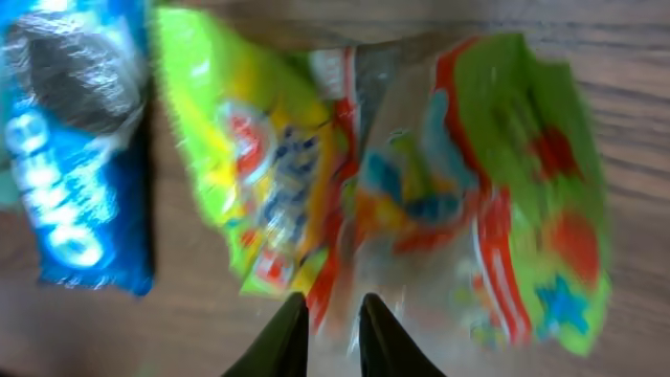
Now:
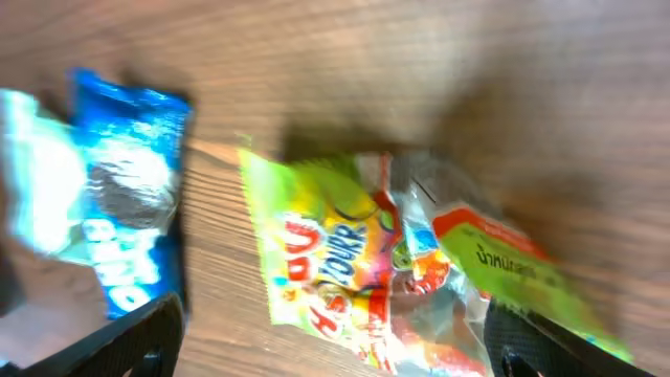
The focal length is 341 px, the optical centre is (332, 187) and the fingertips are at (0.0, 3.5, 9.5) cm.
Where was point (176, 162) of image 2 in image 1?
[142, 36]
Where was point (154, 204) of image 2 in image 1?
[110, 96]
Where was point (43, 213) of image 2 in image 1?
out of view
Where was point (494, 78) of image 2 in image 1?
out of view
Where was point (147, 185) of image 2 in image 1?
[98, 64]
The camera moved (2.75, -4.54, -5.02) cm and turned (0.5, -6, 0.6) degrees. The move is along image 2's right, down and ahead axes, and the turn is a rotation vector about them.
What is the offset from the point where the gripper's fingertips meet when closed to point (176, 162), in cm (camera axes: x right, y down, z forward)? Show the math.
Match in image 1: (142, 36)
Lens distortion: small
With the camera's turn undone = (142, 36) rotated by (-0.5, 6, -0.6) degrees = (186, 49)
Shift in y = 49 − 162 = -113 px
Pixels from centre = 49 − 187 = -138 px
Depth = (focal length × move down − pixels from centre × move ahead) / shift = (341 × (-4.54) − (-138) × (-5.02)) / (-113) = (-1548.14 − 692.76) / (-113) = -2240.9 / (-113) = 19.8 cm
Right of the camera = (x − centre x) × depth / focal length = (176 − 332) × 19.8 / 341 = -9.1 cm
Down from the camera = (y − centre y) × depth / focal length = (162 − 187) × 19.8 / 341 = -1.5 cm
From the fingertips = (right, down, depth) − fingertips = (-9.1, -1.5, 19.8) − (0.0, 3.5, 9.5) = (-9.1, -5.0, 10.3) cm
Between the fingers? no
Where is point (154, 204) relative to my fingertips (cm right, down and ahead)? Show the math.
Match in image 1: (110, 96)
Lens distortion: small
With the camera's turn undone = (110, 96) rotated by (-0.5, 6, -0.6) degrees = (157, 106)
Shift in y = 106 − 204 = -98 px
Pixels from centre = 106 − 187 = -81 px
Depth = (focal length × move down − pixels from centre × move ahead) / shift = (341 × (-4.54) − (-81) × (-5.02)) / (-98) = (-1548.14 − 406.62) / (-98) = -1954.76 / (-98) = 19.9 cm
Right of the camera = (x − centre x) × depth / focal length = (154 − 332) × 19.9 / 341 = -10.4 cm
Down from the camera = (y − centre y) × depth / focal length = (204 − 187) × 19.9 / 341 = 1.0 cm
From the fingertips = (right, down, depth) − fingertips = (-10.4, 1.0, 19.9) − (0.0, 3.5, 9.5) = (-10.4, -2.5, 10.4) cm
Between the fingers? no
